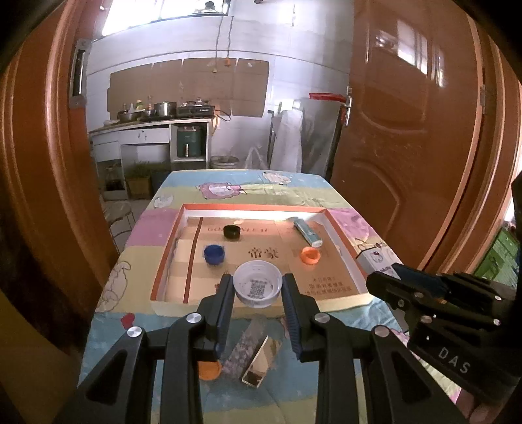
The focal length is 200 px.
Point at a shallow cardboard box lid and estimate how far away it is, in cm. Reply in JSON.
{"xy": [284, 239], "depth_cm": 35.4}
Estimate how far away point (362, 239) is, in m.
0.39
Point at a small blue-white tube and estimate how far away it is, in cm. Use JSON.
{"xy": [306, 231], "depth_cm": 36.5}
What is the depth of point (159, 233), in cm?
33.7
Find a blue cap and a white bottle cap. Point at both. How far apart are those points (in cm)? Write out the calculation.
Blue cap: at (213, 254), depth ≈ 28.4 cm
White bottle cap: at (257, 284), depth ≈ 11.7 cm
Offset across the image ≈ 6.5 cm
Depth offset = 28.4 - 11.7 = 16.7 cm
Distance = √(offset across the image² + depth offset²) = √(6.5² + 16.7²) = 17.9 cm
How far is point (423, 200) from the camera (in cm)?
48.7
